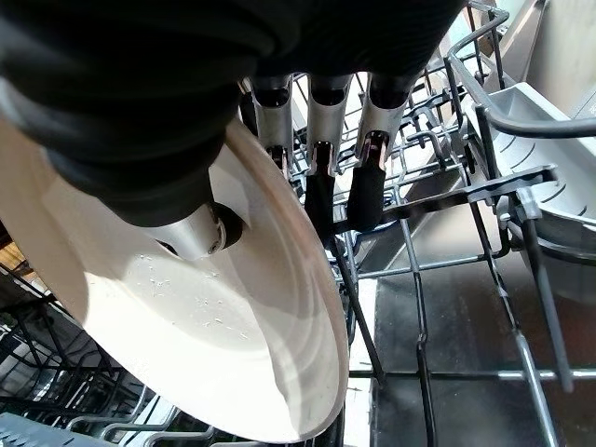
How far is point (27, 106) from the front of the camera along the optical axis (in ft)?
0.16

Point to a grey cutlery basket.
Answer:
[559,177]

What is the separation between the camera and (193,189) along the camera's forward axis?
7.3cm

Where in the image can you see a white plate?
(219, 312)

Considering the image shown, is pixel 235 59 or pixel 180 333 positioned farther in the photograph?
pixel 180 333

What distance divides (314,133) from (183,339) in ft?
0.55

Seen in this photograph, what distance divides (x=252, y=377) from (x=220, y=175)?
0.421 ft

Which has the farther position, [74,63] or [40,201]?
[40,201]

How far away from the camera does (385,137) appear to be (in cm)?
11.6

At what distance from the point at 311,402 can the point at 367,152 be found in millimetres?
116

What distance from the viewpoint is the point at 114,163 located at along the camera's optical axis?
58mm

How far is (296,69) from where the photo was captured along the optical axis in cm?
7.4

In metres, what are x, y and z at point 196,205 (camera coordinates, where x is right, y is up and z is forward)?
(-0.025, 0.009, 0.082)

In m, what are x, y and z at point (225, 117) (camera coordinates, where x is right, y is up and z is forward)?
(-0.012, 0.025, 0.061)

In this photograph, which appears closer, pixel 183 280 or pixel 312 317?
pixel 312 317

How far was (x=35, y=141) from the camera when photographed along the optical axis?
0.177ft

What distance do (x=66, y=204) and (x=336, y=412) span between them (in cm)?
19.1

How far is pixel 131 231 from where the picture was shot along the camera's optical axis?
0.17 m

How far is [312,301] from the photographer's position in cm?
11.7
